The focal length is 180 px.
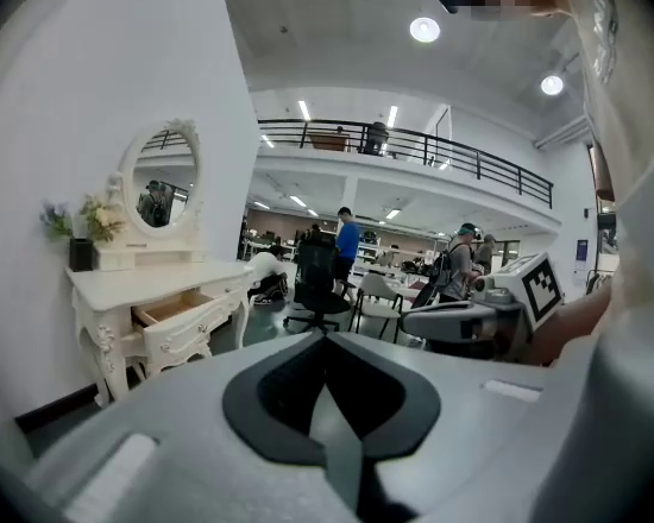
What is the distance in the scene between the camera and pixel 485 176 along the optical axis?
2.931 metres

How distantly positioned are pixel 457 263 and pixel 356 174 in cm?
247.6

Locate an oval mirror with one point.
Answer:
(163, 176)

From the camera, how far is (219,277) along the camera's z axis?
91.5 centimetres

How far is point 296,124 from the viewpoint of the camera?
353.1cm

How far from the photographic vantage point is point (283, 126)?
359.3 cm

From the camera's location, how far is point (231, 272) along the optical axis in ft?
3.472

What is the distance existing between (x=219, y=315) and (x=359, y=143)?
4.016 metres

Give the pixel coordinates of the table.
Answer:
(123, 288)

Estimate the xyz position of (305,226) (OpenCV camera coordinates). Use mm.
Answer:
(-786, -1249, 6252)

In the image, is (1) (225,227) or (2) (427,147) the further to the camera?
(2) (427,147)

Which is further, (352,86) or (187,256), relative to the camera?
(352,86)

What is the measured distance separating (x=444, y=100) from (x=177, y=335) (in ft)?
18.489

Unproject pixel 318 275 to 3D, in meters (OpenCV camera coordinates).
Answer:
(-0.105, 0.163, 2.111)

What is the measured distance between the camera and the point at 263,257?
244.0 cm

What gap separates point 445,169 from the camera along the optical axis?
3.280 metres

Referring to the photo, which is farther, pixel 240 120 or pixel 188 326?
pixel 240 120

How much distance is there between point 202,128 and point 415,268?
3914 millimetres

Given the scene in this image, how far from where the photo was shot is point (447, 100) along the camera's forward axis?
2.762m
